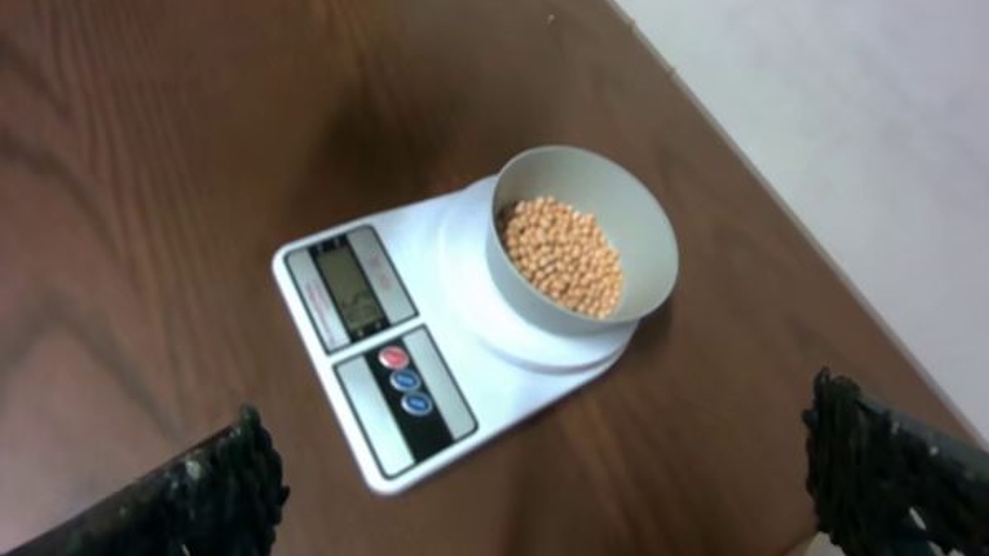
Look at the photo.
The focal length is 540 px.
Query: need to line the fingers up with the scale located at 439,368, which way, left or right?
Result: Left.
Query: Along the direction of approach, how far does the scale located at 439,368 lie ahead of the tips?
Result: About 0.175 m.
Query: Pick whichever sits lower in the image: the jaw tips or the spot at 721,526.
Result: The spot at 721,526.
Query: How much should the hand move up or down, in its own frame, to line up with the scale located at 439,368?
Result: Down by 0.110 m.
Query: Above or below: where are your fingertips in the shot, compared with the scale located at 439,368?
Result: Below.
